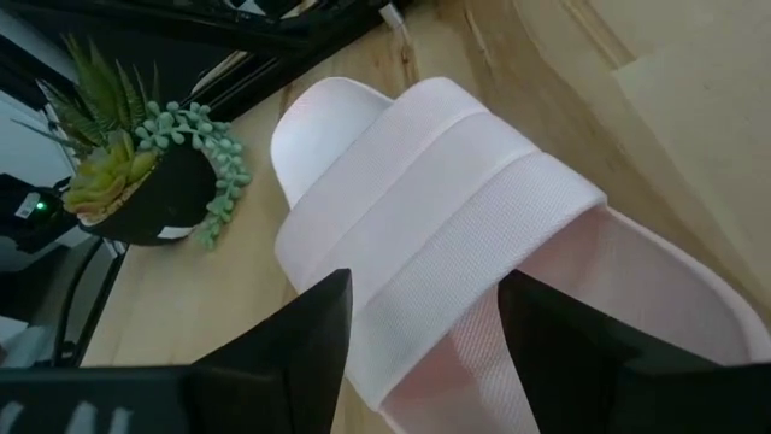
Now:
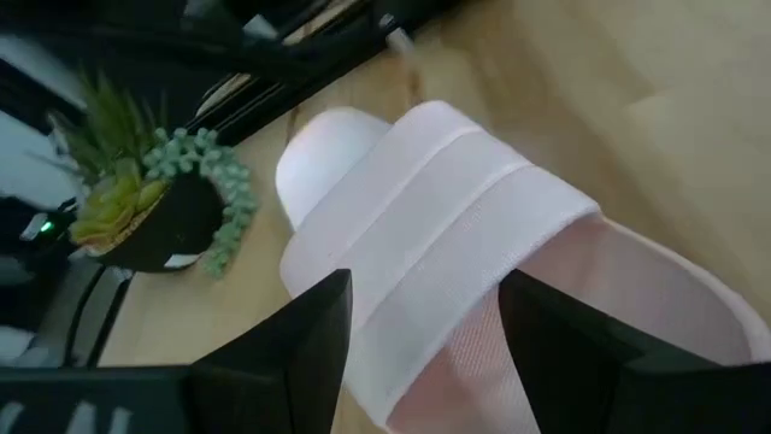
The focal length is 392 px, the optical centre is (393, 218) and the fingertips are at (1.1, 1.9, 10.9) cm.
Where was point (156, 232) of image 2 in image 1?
[148, 203]
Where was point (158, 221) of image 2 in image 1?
[150, 192]
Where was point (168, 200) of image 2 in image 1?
[160, 172]
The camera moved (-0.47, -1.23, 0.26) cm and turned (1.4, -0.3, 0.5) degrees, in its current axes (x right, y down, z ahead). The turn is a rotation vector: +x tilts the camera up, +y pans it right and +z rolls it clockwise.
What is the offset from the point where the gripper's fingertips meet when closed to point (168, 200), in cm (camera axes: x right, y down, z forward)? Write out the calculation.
Match in image 1: (160, 172)
Lens distortion: small, but the shift is too small to rely on once the turn is undone
Depth ≈ 27.1 cm
Right of the camera ≈ -15.8 cm
Down from the camera ≈ -1.2 cm
Offset = (right, down, depth) - fingertips = (-15.8, -1.2, 27.1) - (1.1, 1.9, 10.9) = (-16.9, -3.1, 16.2) cm
If I closed now, would that point be between the fingertips? no
